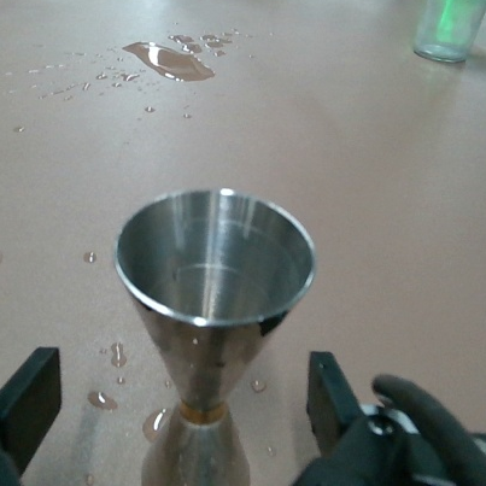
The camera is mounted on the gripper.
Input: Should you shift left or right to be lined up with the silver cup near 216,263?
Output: right
